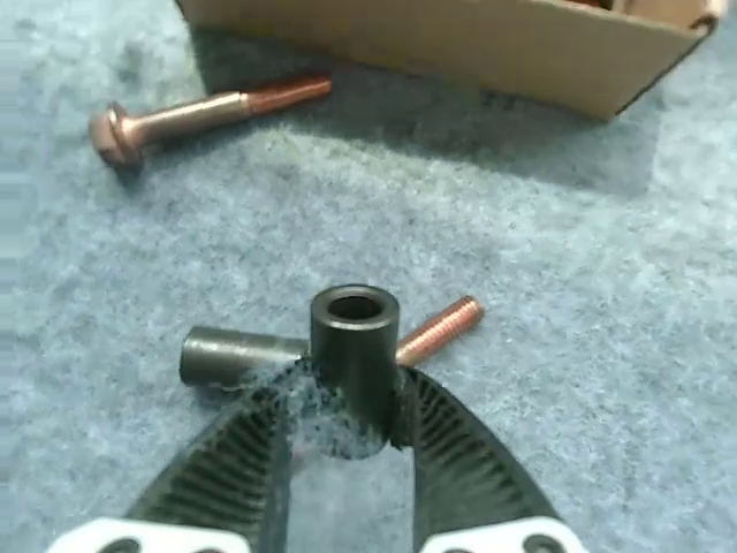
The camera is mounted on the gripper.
Input: What's the spatial distance between the box at (461, 47) and the black sleeve at (355, 334)?
Output: ~10.1 centimetres
Input: closer one? the surface at (404, 222) / the black sleeve at (355, 334)
Output: The black sleeve at (355, 334)
Input: Do you think the surface at (646, 234) or the surface at (384, 434) is closer to the camera?
Output: The surface at (384, 434)
Input: In the actual world, the loose bolt at (197, 115) is how far from the surface at (646, 234)?
Output: ~15.1 centimetres
Input: Roughly how far is the surface at (320, 403) from the surface at (179, 153) in the actual scene?
Output: ~10.9 centimetres
Input: quick check: the surface at (248, 506) or the surface at (594, 229) closer to cam?
Output: The surface at (248, 506)
Input: If I'm looking through this camera, how far away is the loose bolt at (197, 115)?
Output: ~16.2 centimetres
Input: Given the box at (461, 47) and the surface at (320, 403), return the one closer to the camera.
Output: The surface at (320, 403)
